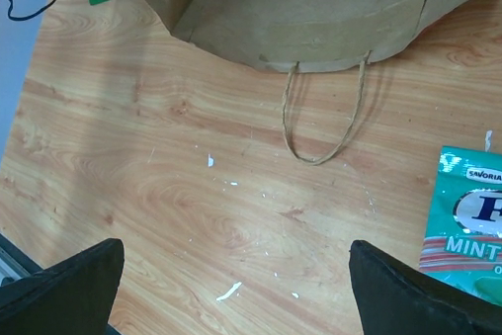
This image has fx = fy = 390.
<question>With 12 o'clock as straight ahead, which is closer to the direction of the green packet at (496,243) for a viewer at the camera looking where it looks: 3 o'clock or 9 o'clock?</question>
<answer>3 o'clock</answer>
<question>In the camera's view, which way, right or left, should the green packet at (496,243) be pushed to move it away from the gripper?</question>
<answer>right</answer>
